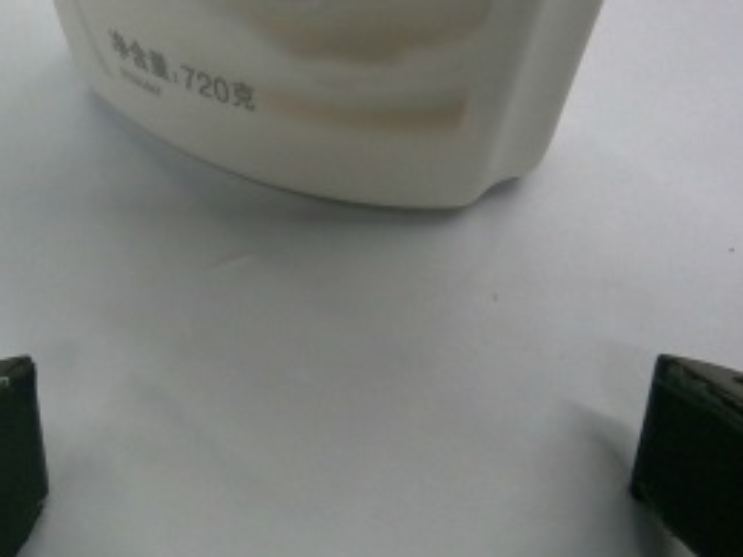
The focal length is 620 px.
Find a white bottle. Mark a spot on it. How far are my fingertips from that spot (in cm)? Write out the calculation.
Where the fingertips would meet: at (330, 378), depth ≈ 11.2 cm
White bottle: at (361, 101), depth ≈ 9.5 cm
Ahead = object depth - fingertip depth = 9.5 - 11.2 = -1.7 cm
Right of the fingertips ≈ 0.3 cm
Down from the fingertips ≈ -4.3 cm
Total distance = √(ahead² + right² + down²) = √((-1.7)² + 0.3² + (-4.3)²) = 4.6 cm
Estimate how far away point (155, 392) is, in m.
0.105
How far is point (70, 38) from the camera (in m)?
0.120
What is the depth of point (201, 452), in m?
0.101
